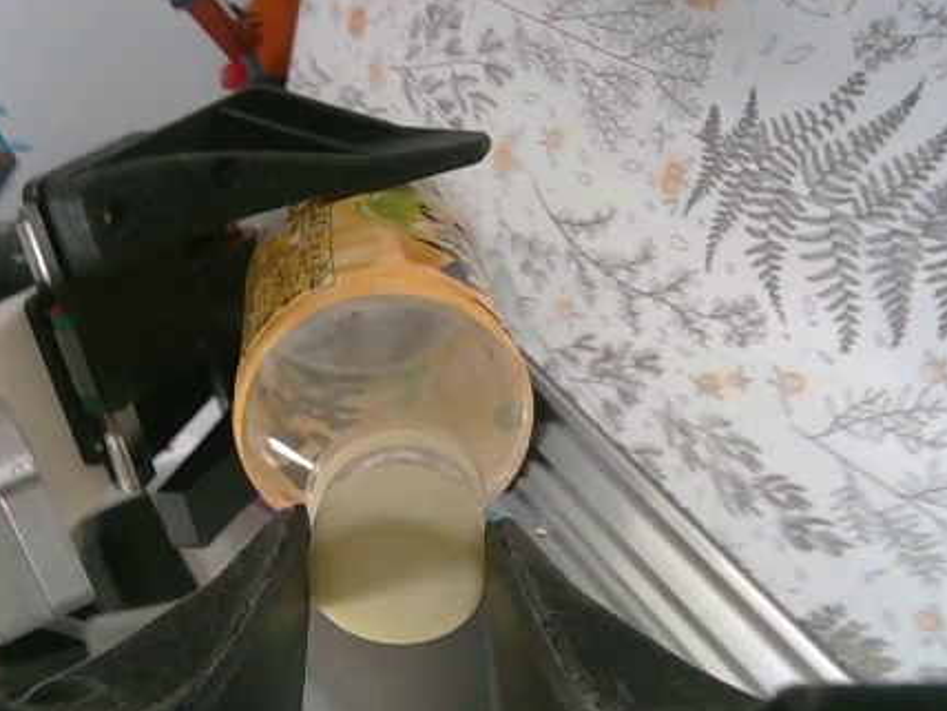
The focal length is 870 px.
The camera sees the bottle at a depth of 6.5 in.
